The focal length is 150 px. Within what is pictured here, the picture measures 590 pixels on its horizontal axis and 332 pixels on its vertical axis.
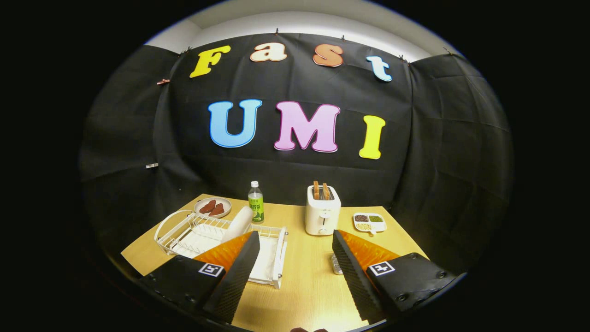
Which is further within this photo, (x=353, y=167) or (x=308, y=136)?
(x=353, y=167)

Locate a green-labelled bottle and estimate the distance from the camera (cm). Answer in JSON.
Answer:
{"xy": [256, 202], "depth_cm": 56.0}

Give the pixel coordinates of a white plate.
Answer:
(239, 222)

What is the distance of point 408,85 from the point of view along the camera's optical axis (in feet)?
2.395

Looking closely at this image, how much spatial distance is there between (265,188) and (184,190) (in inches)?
22.65

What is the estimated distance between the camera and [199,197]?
2.454 feet

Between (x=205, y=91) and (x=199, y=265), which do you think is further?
(x=205, y=91)

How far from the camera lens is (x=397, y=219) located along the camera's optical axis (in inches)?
35.75

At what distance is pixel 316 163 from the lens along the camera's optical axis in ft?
2.624

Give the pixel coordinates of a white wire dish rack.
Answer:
[184, 233]

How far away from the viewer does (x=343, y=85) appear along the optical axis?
71.2cm

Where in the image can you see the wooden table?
[304, 286]

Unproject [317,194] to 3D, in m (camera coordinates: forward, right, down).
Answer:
(0.560, 0.068, 0.098)

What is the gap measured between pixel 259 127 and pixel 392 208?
1.118 meters

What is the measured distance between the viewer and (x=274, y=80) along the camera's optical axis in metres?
0.664

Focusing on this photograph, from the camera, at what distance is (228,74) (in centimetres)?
62.0

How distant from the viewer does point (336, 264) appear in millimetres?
346

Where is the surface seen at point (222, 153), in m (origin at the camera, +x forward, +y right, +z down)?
(0.742, -0.414, -0.114)

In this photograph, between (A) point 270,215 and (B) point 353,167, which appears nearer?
(A) point 270,215

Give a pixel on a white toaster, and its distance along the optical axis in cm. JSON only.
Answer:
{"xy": [322, 213], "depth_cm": 50.0}

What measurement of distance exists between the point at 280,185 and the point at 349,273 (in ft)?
2.447

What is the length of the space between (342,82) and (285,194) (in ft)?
2.678
